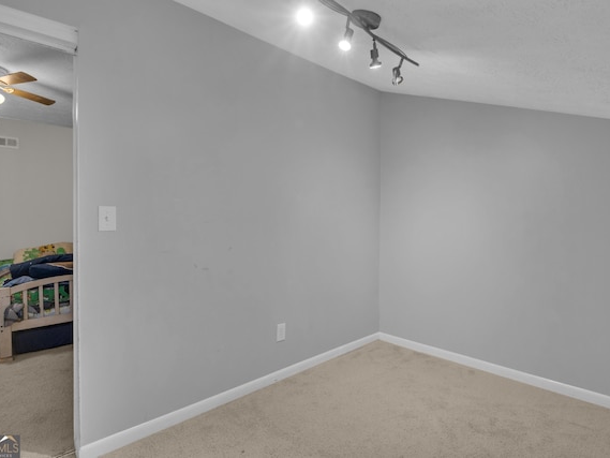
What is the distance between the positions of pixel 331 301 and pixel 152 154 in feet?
6.11

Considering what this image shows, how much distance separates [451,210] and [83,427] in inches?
115

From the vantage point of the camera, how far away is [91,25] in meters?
1.85

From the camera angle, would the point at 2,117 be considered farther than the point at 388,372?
Yes

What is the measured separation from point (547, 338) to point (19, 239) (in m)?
6.00

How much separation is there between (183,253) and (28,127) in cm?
443

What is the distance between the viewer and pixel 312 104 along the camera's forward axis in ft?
9.85

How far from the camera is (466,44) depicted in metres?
1.75

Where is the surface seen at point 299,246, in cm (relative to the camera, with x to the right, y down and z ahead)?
(-4, 13, 295)

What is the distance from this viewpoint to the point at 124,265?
2.00m

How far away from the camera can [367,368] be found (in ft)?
9.99

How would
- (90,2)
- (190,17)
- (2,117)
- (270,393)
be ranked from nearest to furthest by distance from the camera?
1. (90,2)
2. (190,17)
3. (270,393)
4. (2,117)

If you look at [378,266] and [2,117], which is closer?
[378,266]

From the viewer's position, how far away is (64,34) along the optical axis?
1.80 meters

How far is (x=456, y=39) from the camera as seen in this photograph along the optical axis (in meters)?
1.73

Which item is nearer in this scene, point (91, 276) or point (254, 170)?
point (91, 276)

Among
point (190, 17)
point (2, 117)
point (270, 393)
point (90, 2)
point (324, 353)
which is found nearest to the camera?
point (90, 2)

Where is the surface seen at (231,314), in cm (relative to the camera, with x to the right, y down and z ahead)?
(-48, 56, 249)

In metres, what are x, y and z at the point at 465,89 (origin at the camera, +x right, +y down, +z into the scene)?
(1.08, -0.93, 2.61)

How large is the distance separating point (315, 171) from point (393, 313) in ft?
5.15

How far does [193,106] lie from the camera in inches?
88.5

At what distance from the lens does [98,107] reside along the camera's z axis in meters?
1.88

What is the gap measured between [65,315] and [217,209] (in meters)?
2.19
